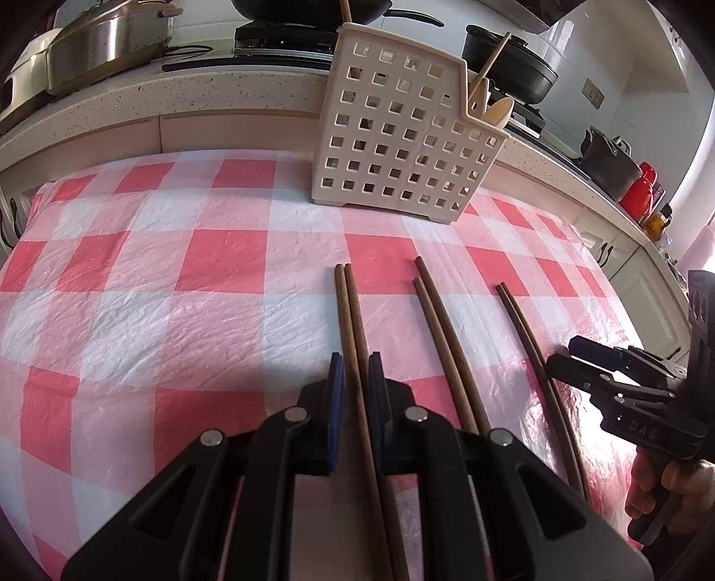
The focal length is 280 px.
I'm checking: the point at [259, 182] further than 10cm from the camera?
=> Yes
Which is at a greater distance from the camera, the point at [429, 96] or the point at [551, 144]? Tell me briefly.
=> Looks like the point at [551, 144].
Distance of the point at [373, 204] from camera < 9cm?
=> No
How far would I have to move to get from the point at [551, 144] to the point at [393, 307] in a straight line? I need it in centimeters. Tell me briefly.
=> approx 82.3cm
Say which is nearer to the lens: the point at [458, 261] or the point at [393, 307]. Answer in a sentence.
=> The point at [393, 307] is closer to the camera.
